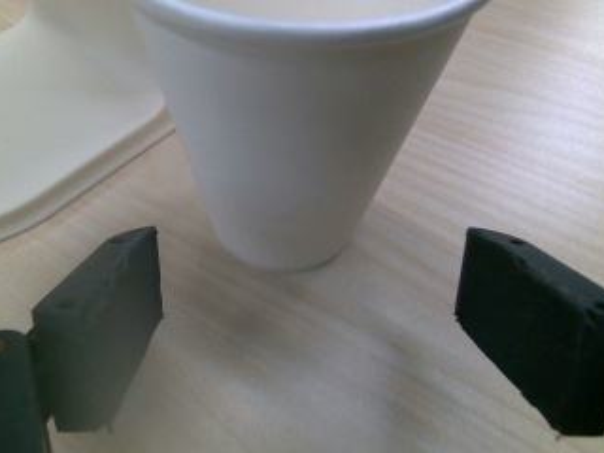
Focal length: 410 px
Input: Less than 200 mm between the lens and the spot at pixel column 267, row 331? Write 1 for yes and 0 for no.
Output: 1
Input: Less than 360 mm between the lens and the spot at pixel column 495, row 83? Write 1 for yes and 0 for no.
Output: 1
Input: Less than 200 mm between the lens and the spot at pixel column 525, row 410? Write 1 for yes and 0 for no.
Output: 1
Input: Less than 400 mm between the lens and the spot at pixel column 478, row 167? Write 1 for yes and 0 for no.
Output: 1
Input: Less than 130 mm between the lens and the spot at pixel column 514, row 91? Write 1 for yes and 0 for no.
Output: 0
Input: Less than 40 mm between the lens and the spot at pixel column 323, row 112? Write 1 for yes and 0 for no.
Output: 0
